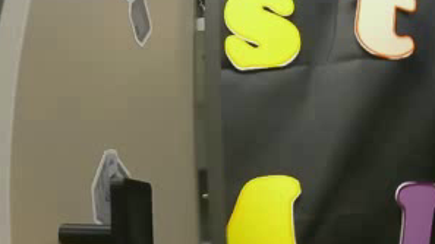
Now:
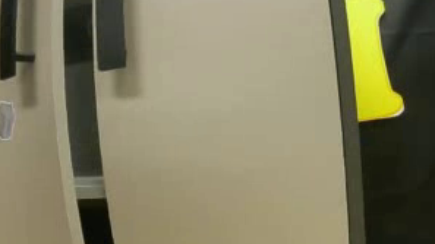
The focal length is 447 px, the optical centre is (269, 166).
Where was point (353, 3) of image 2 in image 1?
[262, 184]
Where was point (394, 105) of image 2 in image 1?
out of view
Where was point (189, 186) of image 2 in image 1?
out of view
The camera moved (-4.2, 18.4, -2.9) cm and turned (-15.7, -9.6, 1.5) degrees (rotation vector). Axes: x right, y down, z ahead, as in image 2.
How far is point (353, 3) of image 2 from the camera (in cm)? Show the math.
In image 1: (262, 184)
Lens distortion: too large to triangulate
Estimated depth: about 81.5 cm
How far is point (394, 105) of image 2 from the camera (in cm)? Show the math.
In image 1: out of view, so can't triangulate
Estimated depth: about 85.6 cm
